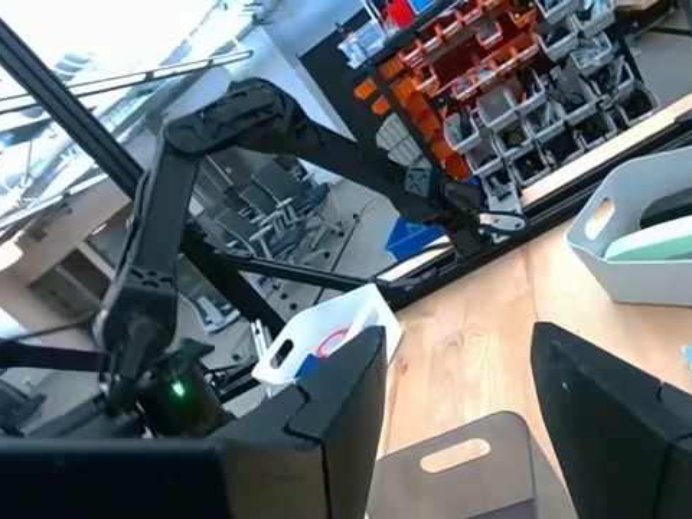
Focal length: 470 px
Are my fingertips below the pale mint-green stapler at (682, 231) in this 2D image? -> yes
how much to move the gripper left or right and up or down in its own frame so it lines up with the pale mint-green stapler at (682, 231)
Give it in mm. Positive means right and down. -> (219, 58)
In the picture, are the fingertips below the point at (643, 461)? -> no
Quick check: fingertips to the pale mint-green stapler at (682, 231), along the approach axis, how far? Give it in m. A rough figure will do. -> 0.28
